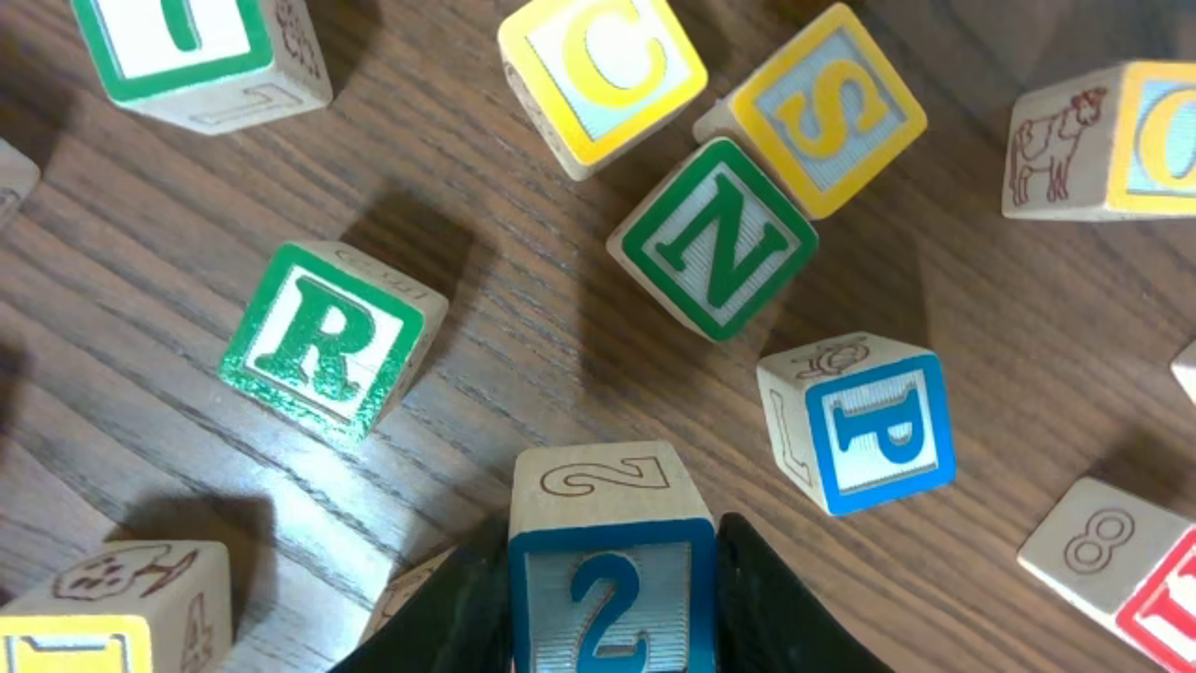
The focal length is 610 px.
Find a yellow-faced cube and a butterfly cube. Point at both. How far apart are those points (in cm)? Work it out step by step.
Yellow-faced cube: pixel (1103, 129), depth: about 12.5 cm
Butterfly cube: pixel (853, 389), depth: about 12.5 cm
Difference across the image: about 7.5 cm
Depth difference = 12.5 - 12.5 = 0.0 cm
Total distance = sqrt(difference across the image^2 + depth difference^2) = sqrt(7.5^2 + 0.0^2) = 7.5 cm
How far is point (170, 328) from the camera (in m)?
0.140
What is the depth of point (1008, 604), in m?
0.171
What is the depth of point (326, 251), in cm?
11.8
